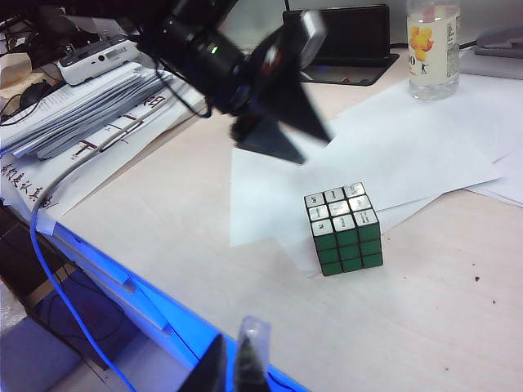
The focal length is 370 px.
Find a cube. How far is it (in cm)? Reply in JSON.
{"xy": [344, 222], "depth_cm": 32.5}
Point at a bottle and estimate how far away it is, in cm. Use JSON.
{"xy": [433, 20], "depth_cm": 47.1}
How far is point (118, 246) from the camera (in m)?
0.482
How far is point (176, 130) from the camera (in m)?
0.689
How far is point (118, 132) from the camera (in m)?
0.675
